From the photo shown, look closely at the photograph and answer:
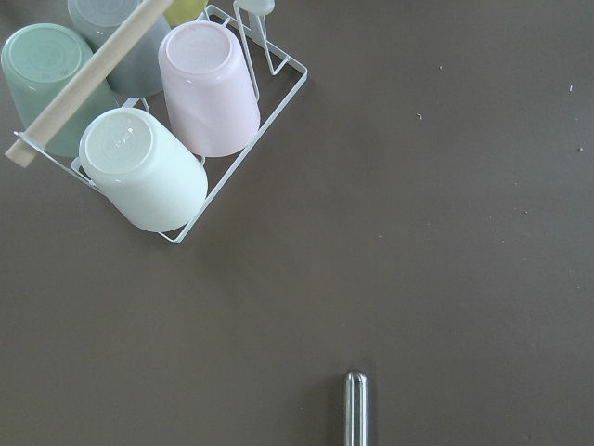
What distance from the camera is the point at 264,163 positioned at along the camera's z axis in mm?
449

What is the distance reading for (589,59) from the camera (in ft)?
1.584

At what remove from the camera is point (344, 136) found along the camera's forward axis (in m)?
0.457

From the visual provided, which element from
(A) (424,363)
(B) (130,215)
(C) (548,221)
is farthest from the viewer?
(C) (548,221)

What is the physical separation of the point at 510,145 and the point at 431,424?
29.7 cm

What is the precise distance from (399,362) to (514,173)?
0.232m

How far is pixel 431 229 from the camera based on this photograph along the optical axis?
0.442 m

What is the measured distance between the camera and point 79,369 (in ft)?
1.334

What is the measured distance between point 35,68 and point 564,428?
540mm

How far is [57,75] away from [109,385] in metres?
0.277

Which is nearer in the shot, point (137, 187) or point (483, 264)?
point (137, 187)

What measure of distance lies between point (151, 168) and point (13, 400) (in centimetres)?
28.7

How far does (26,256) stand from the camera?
42.3cm

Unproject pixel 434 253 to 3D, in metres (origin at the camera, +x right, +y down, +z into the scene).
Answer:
(0.139, 0.028, 0.438)

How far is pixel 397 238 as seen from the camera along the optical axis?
0.440 m

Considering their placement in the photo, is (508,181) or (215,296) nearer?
(215,296)

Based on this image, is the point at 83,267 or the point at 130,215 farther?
the point at 83,267

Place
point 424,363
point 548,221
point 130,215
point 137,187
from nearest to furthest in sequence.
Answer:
point 137,187
point 130,215
point 424,363
point 548,221

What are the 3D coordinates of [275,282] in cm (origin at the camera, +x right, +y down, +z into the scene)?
(-2.2, 5.7, 42.8)

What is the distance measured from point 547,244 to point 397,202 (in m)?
0.160

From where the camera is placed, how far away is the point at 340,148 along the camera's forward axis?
0.454 meters

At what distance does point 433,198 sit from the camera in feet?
1.471

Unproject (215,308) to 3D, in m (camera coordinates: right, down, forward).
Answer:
(-0.080, 0.080, 0.421)
